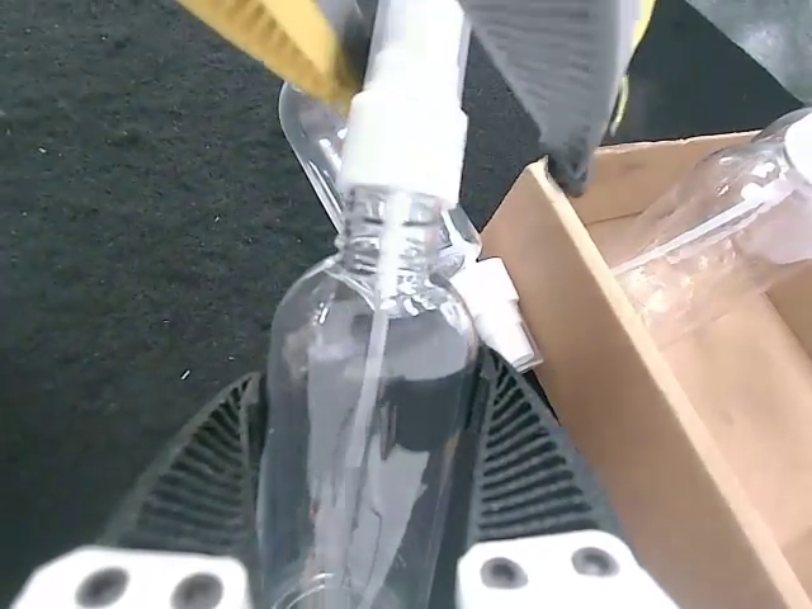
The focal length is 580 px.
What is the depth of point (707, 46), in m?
0.369
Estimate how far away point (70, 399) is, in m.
0.163
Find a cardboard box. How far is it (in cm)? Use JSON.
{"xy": [692, 430], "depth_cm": 15.7}
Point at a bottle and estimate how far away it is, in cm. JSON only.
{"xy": [728, 231], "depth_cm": 16.5}
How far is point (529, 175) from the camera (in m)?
0.191
